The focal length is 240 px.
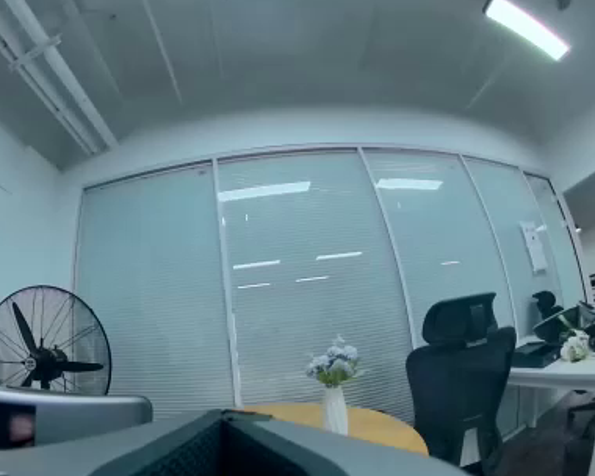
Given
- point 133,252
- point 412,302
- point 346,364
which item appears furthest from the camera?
point 412,302

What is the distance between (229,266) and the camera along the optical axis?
54.77 inches

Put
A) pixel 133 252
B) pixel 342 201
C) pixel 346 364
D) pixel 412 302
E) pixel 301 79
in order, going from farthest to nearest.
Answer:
1. pixel 301 79
2. pixel 342 201
3. pixel 412 302
4. pixel 133 252
5. pixel 346 364

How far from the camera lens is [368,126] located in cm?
214.8

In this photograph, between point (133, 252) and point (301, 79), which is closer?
point (133, 252)

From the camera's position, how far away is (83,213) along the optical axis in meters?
1.358

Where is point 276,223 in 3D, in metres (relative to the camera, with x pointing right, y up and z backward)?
(-0.134, 0.098, -1.573)

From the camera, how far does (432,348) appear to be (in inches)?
33.61

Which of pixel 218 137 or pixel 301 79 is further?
pixel 301 79

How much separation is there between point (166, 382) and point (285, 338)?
75.5cm

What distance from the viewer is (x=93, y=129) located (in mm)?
1496

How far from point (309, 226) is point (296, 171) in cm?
44.8

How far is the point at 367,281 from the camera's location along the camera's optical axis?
1.531 metres

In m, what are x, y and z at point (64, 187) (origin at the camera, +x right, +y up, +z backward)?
(-1.900, 0.569, -1.417)

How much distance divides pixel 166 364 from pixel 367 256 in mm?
1428

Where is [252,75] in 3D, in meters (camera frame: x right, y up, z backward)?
(-0.342, 1.637, -2.231)

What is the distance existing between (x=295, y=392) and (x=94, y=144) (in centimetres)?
247.8

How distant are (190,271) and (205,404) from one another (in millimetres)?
814

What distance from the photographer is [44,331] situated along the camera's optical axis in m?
0.672

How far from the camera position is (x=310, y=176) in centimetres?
178.6

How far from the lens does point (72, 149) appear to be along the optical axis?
158.9 centimetres

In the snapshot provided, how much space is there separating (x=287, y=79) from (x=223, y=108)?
0.771 metres
